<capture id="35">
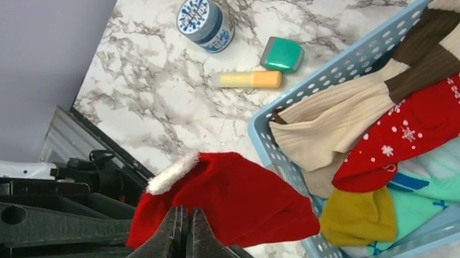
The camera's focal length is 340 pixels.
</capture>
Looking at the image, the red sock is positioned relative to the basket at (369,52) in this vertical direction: down.
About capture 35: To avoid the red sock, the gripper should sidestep left.
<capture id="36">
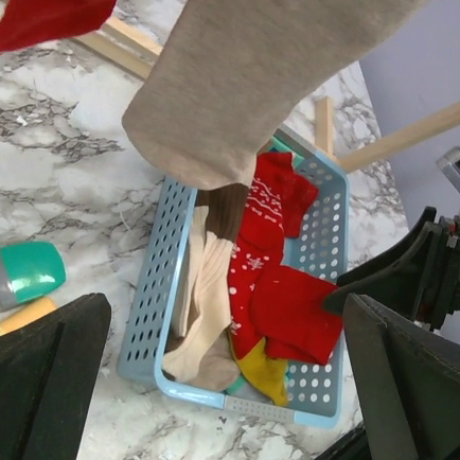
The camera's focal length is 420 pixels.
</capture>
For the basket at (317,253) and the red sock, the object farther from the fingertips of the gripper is the basket.
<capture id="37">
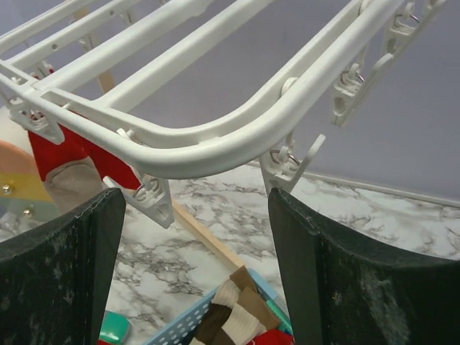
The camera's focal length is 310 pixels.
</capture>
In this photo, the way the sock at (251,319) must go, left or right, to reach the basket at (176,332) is left.
